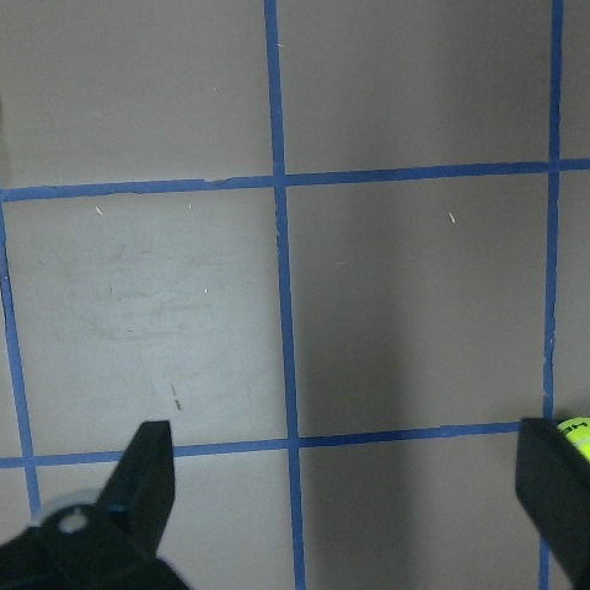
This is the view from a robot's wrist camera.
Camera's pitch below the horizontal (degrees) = 80
